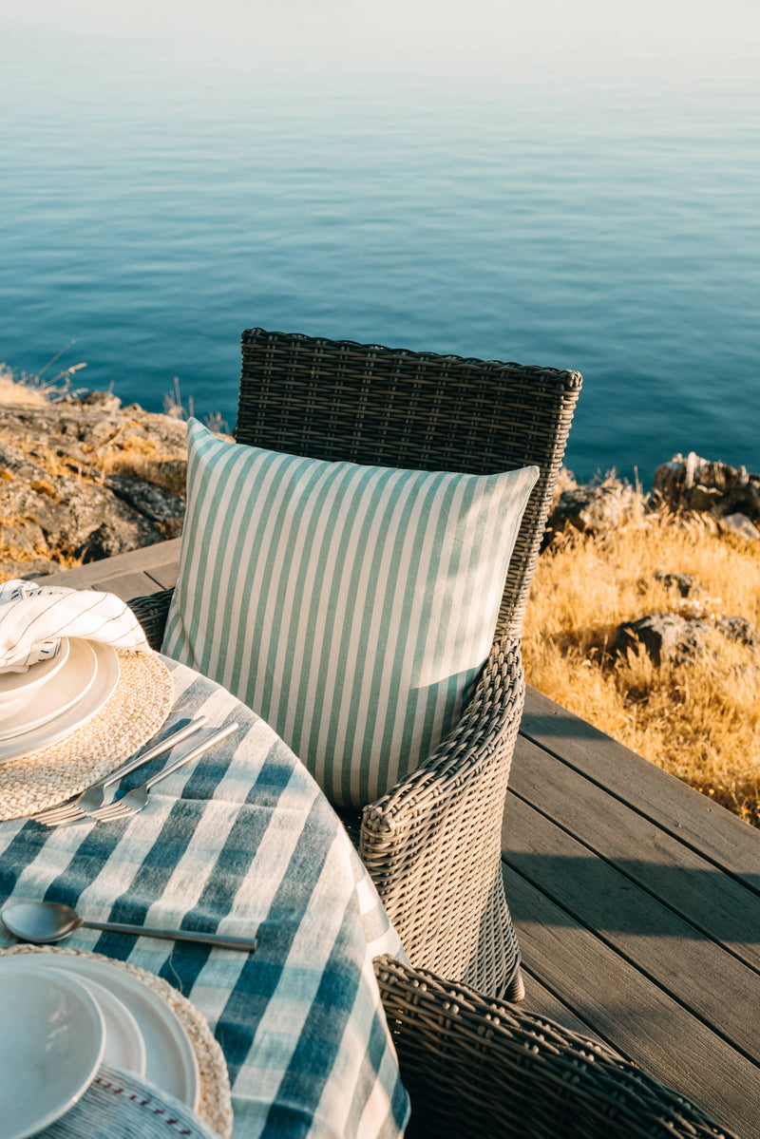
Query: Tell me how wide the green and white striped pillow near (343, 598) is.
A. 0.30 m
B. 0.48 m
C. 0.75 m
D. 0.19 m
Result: B.
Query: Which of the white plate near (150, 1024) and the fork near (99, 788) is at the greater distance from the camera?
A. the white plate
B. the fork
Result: B.
